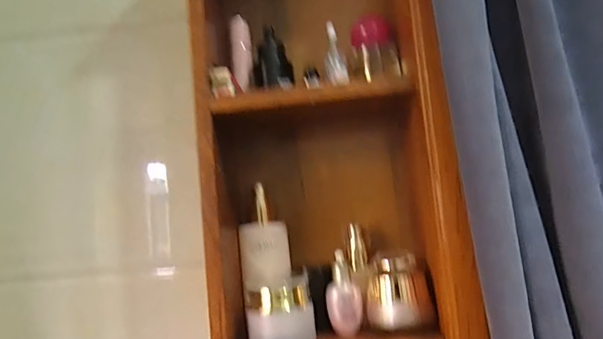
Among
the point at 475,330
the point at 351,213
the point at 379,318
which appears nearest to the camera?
the point at 475,330

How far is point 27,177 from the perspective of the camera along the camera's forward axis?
593mm

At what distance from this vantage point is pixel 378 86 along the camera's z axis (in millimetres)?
400

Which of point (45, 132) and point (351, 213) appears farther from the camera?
point (45, 132)

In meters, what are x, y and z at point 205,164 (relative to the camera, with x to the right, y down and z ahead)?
(-0.087, -0.004, 0.389)

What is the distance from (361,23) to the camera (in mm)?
446

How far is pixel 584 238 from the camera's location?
0.321 m

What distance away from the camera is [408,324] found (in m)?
0.386

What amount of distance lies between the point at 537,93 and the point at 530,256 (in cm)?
12.6

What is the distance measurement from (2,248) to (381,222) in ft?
1.566

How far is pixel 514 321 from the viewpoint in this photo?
0.308m

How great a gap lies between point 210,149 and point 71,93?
0.381 metres

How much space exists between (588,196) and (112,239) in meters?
0.596

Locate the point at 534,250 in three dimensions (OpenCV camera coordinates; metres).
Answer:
(0.173, 0.061, 0.318)

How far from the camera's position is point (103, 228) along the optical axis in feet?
2.097

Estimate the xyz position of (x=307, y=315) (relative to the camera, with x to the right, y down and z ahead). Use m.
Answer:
(0.005, 0.136, 0.399)

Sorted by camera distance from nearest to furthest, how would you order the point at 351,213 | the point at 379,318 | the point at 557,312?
1. the point at 557,312
2. the point at 379,318
3. the point at 351,213

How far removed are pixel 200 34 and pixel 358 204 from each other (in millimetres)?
248

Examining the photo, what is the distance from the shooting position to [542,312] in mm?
312

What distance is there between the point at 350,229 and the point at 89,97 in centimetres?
46.9

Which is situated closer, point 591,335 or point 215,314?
point 591,335

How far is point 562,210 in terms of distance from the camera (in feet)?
1.082

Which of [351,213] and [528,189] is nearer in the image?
[528,189]
